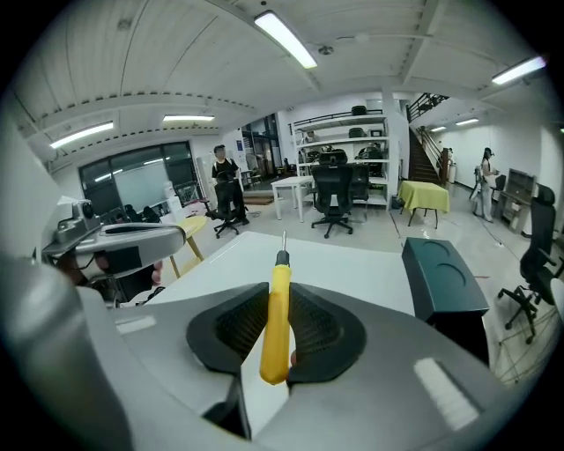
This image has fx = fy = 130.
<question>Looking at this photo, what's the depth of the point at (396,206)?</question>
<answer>7.6 feet</answer>
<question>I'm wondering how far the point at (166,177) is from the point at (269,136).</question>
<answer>17.1 feet</answer>
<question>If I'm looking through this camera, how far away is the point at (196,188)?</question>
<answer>13.8 feet</answer>
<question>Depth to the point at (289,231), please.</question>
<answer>7.4 feet</answer>
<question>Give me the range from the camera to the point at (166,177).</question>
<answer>11.0 feet</answer>
